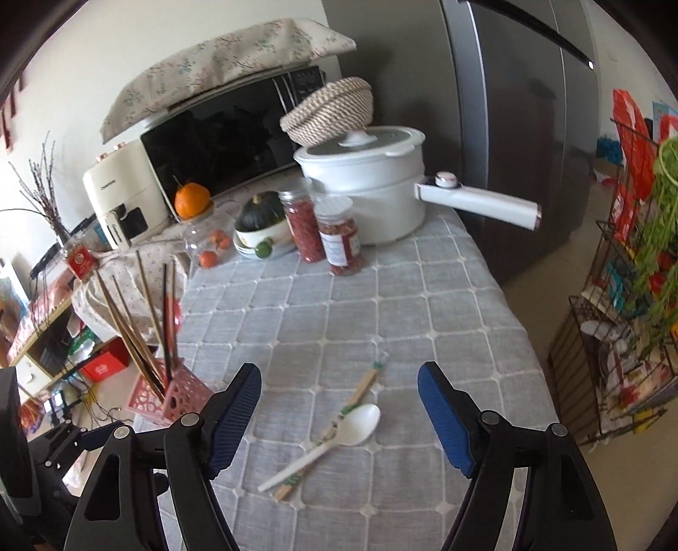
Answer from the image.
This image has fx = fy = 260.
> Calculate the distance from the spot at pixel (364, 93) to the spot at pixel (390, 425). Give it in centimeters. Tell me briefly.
approx 48.7 cm
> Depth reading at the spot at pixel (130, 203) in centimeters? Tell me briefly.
It's roughly 48.8 cm from the lens.
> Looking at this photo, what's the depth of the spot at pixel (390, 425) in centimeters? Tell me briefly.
About 25.0 cm from the camera.
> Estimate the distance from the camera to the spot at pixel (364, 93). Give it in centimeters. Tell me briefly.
33.9 cm or so.
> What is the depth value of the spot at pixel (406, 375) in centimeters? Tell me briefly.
I'd estimate 28.8 cm.
